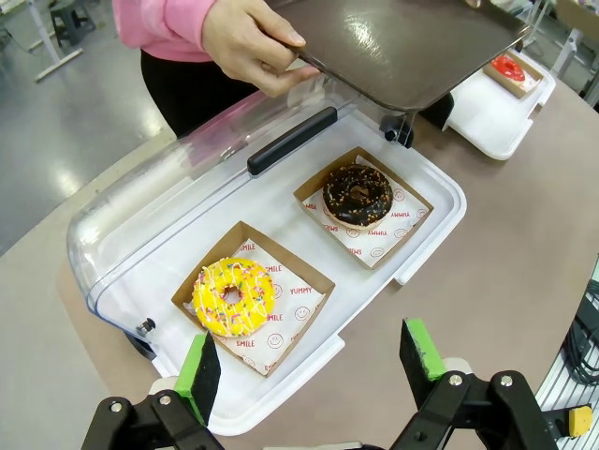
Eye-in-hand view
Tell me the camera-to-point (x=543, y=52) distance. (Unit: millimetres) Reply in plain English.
Along the camera's viewing axis, point (x=543, y=52) is 2309 mm out.
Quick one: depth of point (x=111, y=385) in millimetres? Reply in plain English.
The distance from the camera to point (x=111, y=385) is 343 mm.
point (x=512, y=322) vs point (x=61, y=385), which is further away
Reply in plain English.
Ranking point (x=512, y=322) and point (x=61, y=385) by depth, the farther comes out as point (x=61, y=385).
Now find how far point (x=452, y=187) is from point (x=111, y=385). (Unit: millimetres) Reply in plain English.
Point (x=111, y=385) and point (x=452, y=187) sit about 530 mm from each other.
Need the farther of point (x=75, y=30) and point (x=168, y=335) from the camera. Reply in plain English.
Of point (x=75, y=30) and point (x=168, y=335), the one farther from the camera is point (x=75, y=30).
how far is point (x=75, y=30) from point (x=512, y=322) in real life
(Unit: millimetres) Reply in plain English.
A straight line from point (x=512, y=322) to point (x=75, y=30) would be 3628 mm long.
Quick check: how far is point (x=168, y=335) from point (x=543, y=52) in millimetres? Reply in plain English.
The 3D distance between point (x=168, y=335) and point (x=543, y=52) comes to 3652 mm.
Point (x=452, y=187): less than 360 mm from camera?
no
